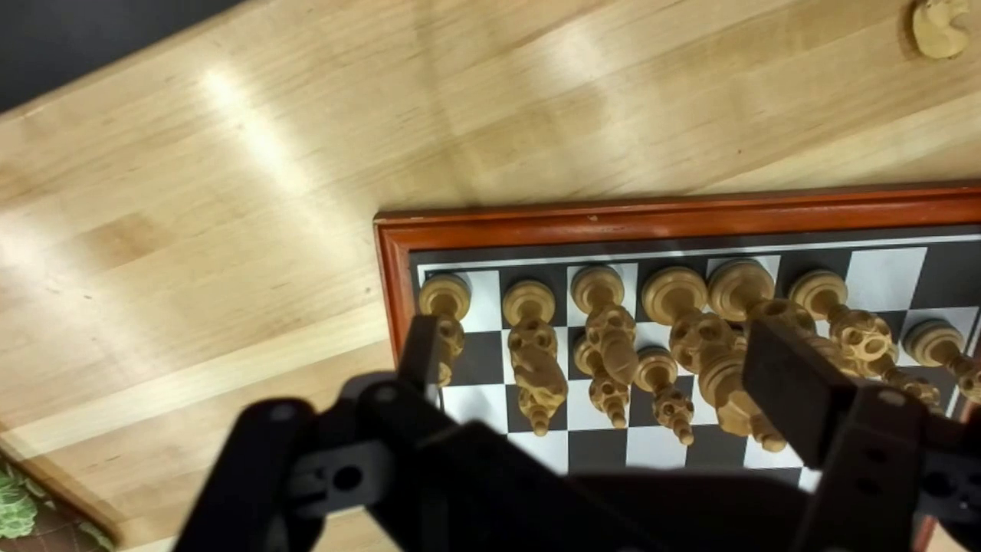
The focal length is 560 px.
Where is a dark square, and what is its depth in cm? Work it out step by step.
Pixel: (598, 445)
Edges: (569, 452), (625, 449)
Size in the image = sqrt((625 - 569)^2 + (452 - 449)^2) = 56 px
True size ≈ 3.8 cm
Depth = focal length * true size / size in the image = 560 * 3.8 / 56 = 38.0 cm
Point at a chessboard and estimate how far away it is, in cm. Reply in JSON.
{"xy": [907, 269], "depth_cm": 32.0}
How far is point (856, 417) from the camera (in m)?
0.106
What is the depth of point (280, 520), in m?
0.086
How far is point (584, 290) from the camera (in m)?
0.315
